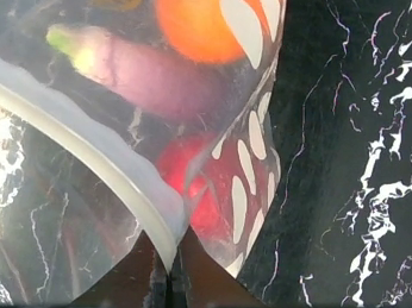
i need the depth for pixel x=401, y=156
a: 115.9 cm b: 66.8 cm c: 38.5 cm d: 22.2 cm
c
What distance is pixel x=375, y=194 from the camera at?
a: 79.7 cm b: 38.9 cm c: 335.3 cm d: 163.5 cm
b
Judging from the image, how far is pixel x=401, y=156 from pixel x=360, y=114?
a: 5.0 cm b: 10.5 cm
a
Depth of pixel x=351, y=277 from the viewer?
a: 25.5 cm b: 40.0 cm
b
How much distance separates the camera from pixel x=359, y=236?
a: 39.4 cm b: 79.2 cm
a
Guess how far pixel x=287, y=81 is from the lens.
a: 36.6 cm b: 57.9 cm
a
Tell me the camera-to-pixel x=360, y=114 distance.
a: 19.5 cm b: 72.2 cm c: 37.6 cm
c
